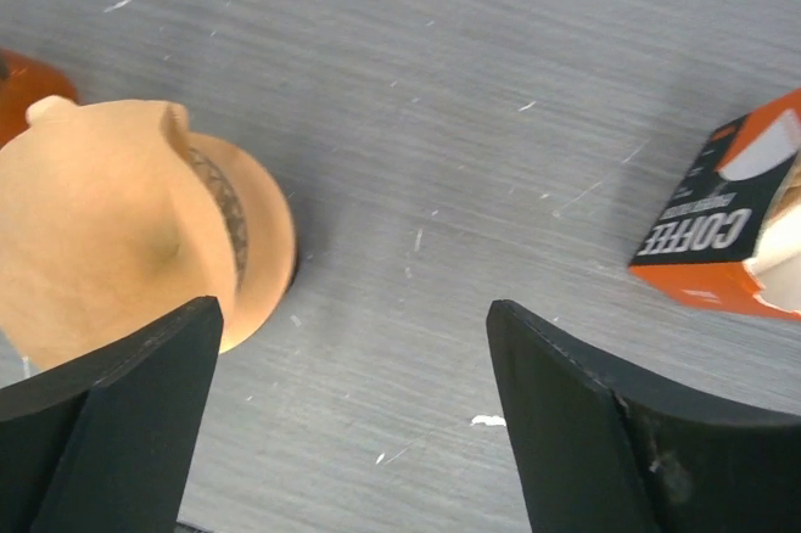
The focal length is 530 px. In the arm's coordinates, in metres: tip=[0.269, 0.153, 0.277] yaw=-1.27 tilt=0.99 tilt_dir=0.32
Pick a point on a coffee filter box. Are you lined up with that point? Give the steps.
Coffee filter box: pixel (778, 217)
Where the gripper would land if it went straight down: (367, 308)
Error right in the picture ≈ 0.240 m
Error up in the picture ≈ 0.052 m
Picture right, in the arm's axes = (cos(yaw), sin(yaw)) = (cos(-1.27), sin(-1.27)) = (0.296, -0.955)
Picture up, in the arm's axes = (-sin(yaw), cos(yaw)) = (0.955, 0.296)
Move = error right × picture right + error up × picture up = 0.240 × (0.296, -0.955) + 0.052 × (0.955, 0.296) = (0.121, -0.214) m
Target = tip + move = (0.269, 0.153) + (0.121, -0.214) = (0.390, -0.061) m
Distance to move = √(0.121² + (-0.214)²) = 0.246 m
Lined up (within 0.02 m)? 0.246 ≥ 0.02, so no
